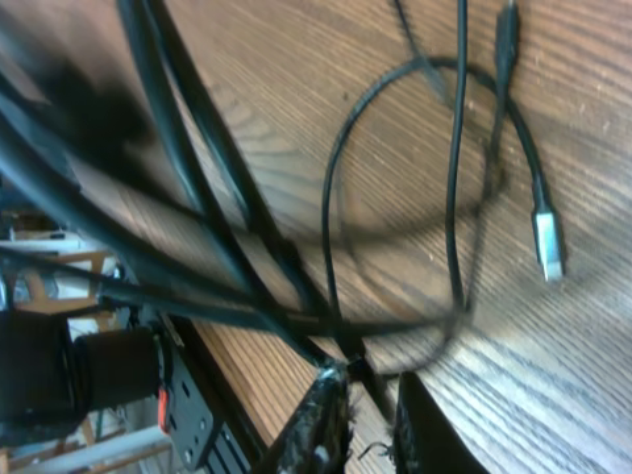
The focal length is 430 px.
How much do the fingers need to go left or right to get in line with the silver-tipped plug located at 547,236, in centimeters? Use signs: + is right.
+7.4
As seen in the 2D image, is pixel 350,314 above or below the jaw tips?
above
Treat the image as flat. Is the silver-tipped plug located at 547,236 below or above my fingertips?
above
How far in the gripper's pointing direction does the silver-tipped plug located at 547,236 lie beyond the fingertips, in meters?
0.100
